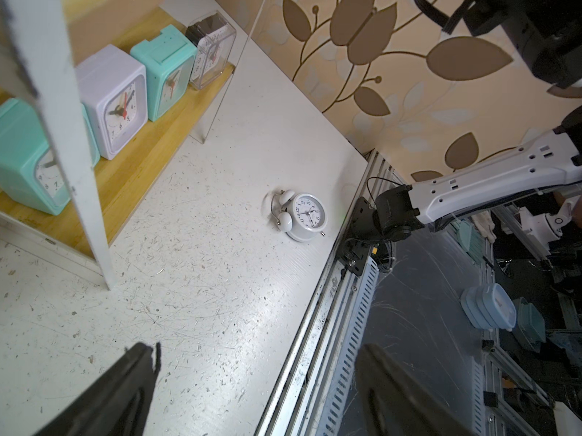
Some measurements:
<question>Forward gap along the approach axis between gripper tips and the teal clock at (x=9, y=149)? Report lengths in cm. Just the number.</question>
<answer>7.6</answer>
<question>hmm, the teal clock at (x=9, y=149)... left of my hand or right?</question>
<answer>left</answer>
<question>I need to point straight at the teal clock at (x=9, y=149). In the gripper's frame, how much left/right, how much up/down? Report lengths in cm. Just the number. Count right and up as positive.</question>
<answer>-13.9, 5.9</answer>
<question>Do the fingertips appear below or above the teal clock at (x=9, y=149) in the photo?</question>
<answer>below</answer>
